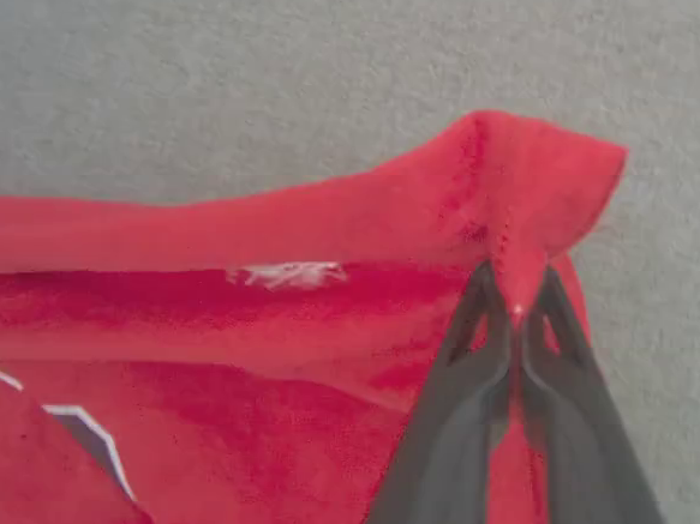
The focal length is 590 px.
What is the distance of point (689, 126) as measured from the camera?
0.176 m

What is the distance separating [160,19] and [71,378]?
0.450 feet

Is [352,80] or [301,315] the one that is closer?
[301,315]

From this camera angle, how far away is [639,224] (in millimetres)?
176

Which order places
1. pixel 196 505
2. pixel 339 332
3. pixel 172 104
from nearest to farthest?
1. pixel 339 332
2. pixel 196 505
3. pixel 172 104

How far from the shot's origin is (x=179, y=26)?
9.70 inches

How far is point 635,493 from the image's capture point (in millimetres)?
59

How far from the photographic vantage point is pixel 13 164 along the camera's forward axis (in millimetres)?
258

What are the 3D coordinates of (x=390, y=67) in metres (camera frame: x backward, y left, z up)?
(-0.214, -0.015, 0.071)

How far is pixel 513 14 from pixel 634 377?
0.437ft

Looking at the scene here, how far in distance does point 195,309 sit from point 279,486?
2.25 inches

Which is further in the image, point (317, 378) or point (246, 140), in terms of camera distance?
point (246, 140)

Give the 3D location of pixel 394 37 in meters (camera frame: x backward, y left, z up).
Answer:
(-0.216, -0.016, 0.083)

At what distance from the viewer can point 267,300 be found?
176mm

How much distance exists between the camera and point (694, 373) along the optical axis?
0.540ft

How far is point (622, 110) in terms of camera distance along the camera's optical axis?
0.604ft

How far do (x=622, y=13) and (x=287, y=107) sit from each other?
4.96 inches

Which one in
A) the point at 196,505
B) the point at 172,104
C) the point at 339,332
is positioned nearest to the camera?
the point at 339,332

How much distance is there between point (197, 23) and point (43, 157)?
0.253 feet

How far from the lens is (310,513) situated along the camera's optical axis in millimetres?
184

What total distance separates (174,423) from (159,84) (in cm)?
12.6

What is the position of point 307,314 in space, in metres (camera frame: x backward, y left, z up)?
(-0.171, 0.010, -0.014)
